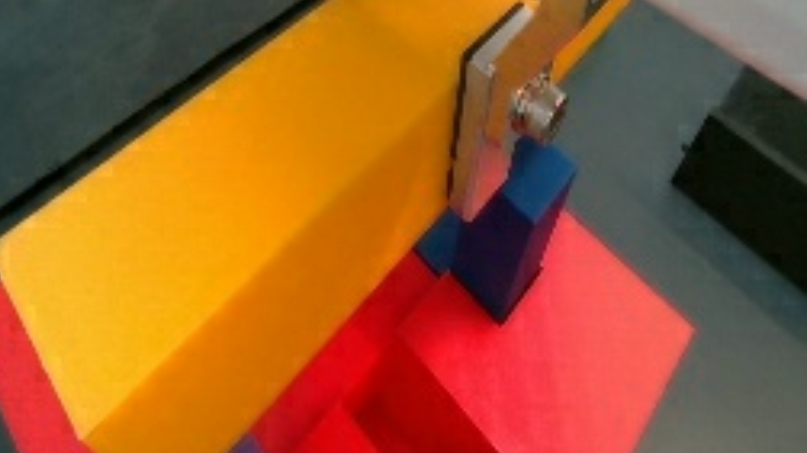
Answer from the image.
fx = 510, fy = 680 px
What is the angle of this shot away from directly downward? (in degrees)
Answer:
37
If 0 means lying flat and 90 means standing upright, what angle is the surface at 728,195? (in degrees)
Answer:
89
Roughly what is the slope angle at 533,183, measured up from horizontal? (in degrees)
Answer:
1
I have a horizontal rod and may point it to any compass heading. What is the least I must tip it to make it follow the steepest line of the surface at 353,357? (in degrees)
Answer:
1
